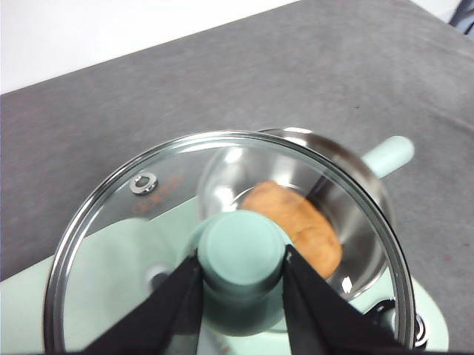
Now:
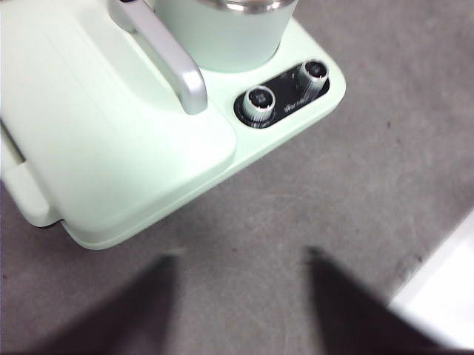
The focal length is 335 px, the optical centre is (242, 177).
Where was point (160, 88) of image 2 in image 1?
out of view
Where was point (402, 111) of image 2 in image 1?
out of view
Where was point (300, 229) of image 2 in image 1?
out of view
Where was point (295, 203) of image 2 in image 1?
out of view
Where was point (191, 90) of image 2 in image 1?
out of view
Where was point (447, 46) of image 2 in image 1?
out of view
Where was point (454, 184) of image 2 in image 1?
out of view
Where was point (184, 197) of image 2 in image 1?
out of view
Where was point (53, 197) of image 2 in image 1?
out of view
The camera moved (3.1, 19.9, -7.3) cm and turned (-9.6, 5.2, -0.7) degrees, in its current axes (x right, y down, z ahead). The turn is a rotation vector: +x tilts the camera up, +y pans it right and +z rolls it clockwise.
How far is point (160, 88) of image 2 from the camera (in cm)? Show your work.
Match in image 1: out of view, so can't triangulate
Depth by eye ~ 31.5 cm
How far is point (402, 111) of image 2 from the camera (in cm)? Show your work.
Match in image 1: out of view, so can't triangulate
Depth by eye ~ 48.9 cm
